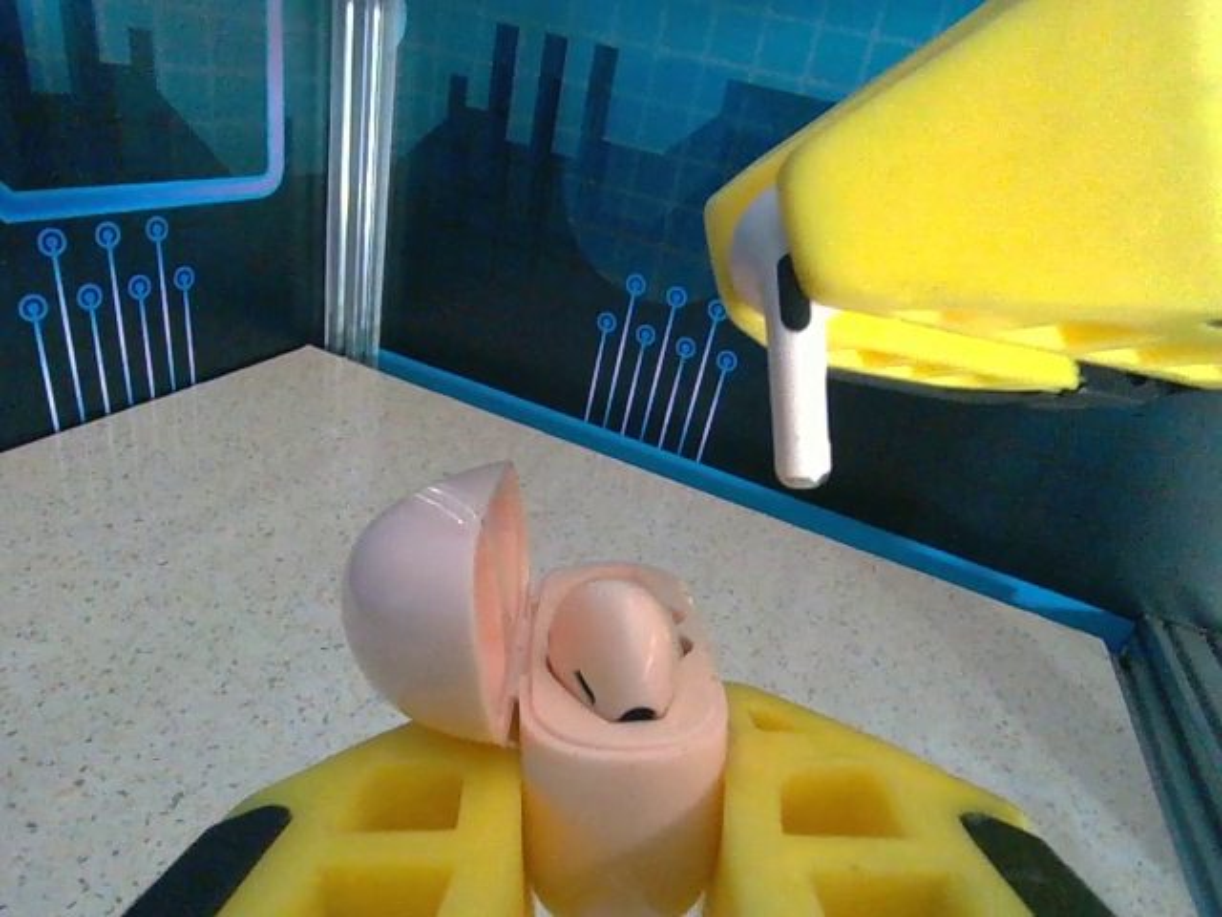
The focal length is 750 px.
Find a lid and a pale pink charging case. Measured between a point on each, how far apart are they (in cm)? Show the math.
Lid: pixel (440, 568), depth ≈ 6.6 cm
Pale pink charging case: pixel (447, 621), depth ≈ 6.3 cm
Gap across the image ≈ 0.4 cm
Depth gap = 6.6 - 6.3 = 0.3 cm
Total distance = √(gap across the image² + depth gap²) = √(0.4² + 0.3²) = 0.5 cm
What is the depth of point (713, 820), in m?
0.067
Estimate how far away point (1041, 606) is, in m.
0.579
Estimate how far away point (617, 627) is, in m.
0.069
